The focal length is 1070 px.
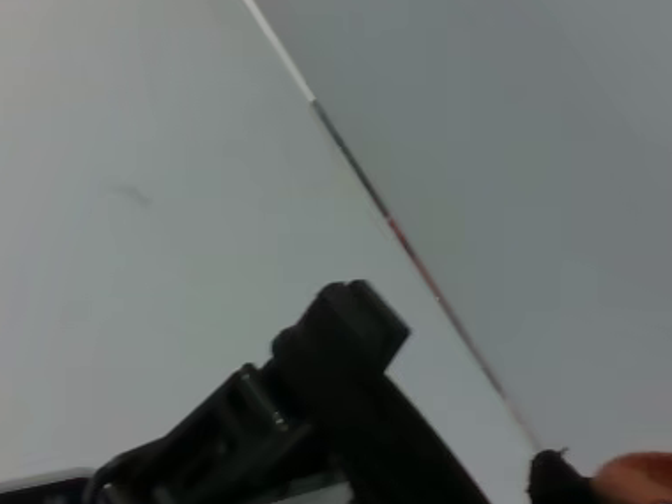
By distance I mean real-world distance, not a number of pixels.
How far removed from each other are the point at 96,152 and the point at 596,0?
16.29 inches

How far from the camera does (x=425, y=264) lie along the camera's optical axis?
0.872 meters

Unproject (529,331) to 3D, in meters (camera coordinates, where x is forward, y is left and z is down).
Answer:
(0.795, -0.144, 0.059)

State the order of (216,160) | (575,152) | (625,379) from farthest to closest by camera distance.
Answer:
1. (216,160)
2. (625,379)
3. (575,152)

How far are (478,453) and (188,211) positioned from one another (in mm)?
304

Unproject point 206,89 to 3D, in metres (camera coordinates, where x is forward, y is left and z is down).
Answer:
(0.850, 0.103, -0.130)

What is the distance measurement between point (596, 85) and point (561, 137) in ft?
0.180

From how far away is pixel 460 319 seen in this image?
0.871m

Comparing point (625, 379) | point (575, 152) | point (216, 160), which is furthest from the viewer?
point (216, 160)

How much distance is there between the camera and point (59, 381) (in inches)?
30.91

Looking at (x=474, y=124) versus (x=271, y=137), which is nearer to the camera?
(x=474, y=124)

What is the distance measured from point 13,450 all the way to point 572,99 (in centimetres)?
45.8

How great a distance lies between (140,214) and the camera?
32.25 inches

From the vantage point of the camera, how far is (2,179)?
0.795m

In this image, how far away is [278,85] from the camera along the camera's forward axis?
0.868m

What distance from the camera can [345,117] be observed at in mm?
855

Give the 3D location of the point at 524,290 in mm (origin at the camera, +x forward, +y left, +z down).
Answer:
(769, -136, 28)

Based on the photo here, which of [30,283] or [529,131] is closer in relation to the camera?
[529,131]

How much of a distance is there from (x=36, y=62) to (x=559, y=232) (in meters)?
0.412

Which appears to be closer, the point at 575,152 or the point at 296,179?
the point at 575,152

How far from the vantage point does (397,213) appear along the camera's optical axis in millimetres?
869

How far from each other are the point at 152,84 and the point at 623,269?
39.3 cm

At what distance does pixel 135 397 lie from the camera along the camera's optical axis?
0.798m
